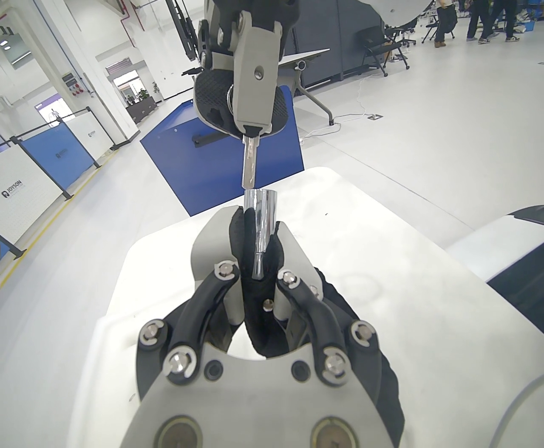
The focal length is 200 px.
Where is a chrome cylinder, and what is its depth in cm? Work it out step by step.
Pixel: (261, 200)
Opposite edges: (260, 189), (260, 279)
Apparent size = 279 - 189 = 90 px
Physical size ~ 4.8 cm
Distance from the camera = focal length * physical size / apparent size = 200 * 4.8 / 90 = 10.7 cm
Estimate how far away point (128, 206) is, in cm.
230.1
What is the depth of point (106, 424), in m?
0.223
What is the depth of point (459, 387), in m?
0.181
